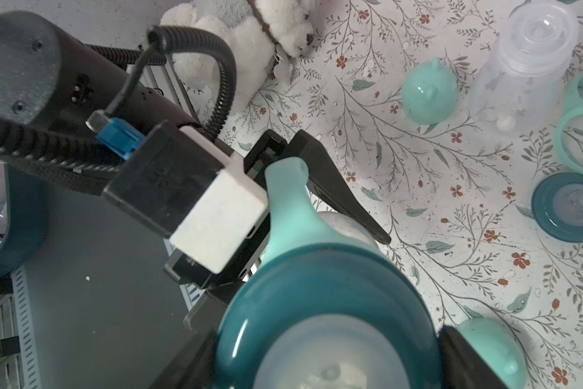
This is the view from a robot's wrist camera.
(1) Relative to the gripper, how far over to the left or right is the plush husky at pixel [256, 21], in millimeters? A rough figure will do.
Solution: Left 101 millimeters
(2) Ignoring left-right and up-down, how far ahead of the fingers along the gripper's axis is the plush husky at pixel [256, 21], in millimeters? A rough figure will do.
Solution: ~386 millimeters
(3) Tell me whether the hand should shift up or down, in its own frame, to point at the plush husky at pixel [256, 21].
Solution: Up
